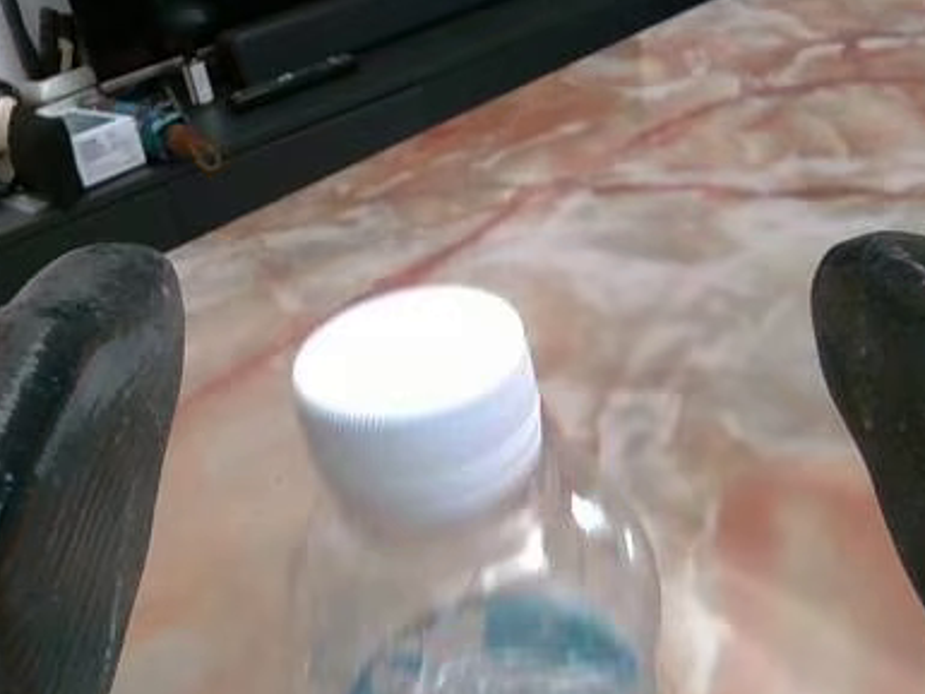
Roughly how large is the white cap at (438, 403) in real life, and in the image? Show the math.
Real size ≈ 2.8 cm
Endpoints: (307, 430), (538, 384)
Size in pixels = √((538 - 307)² + (430 - 384)²) = 236 px
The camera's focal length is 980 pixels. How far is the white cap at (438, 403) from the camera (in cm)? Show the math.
Depth = focal length × real size / size in pixels = 980 × 2.8 / 236 = 11.6 cm
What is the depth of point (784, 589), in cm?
23.4
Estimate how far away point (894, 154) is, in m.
0.43
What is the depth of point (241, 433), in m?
0.35
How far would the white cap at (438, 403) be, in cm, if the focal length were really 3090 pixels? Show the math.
Depth = focal length × real size / size in pixels = 3090 × 2.8 / 236 = 36.7 cm
